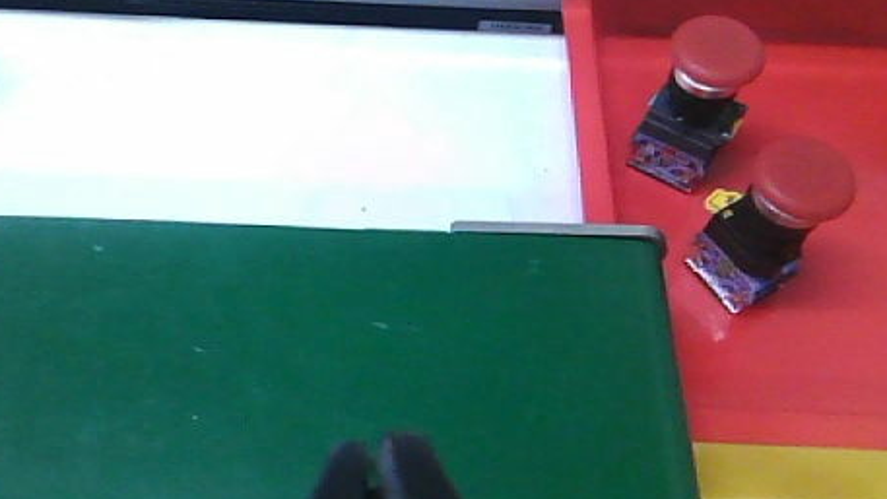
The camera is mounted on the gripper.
Let's figure out how wide the red button at x=719, y=53 is. Answer in cm. Just the number.
Answer: 3.5
Tell me the distance between the camera and the red tray. Answer in cm. Just the number.
Answer: 40.3
Say the depth of the red button at x=719, y=53. Answer in cm. Just the number.
Answer: 39.1
